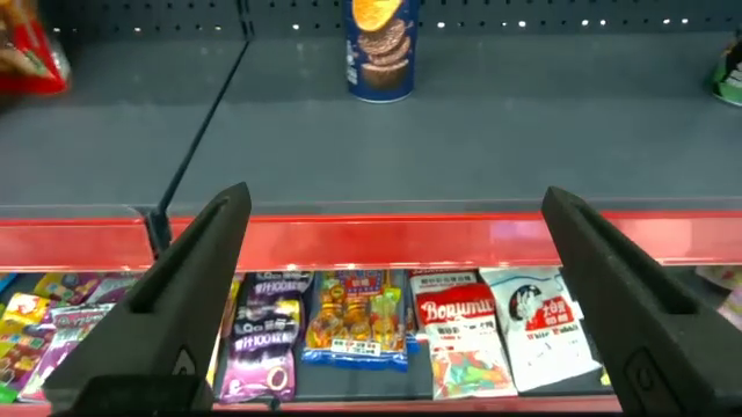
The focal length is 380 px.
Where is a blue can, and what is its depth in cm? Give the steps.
Position in the image: (380, 52)
Opposite edges: (347, 51), (414, 51)
Size in the image = 414 - 347 = 67 px
Physical size: about 5.9 cm
Depth = focal length * physical size / size in the image = 380 * 5.9 / 67 = 33.5 cm
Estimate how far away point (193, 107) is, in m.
0.35
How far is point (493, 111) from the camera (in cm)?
33.5
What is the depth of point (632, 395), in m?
0.08
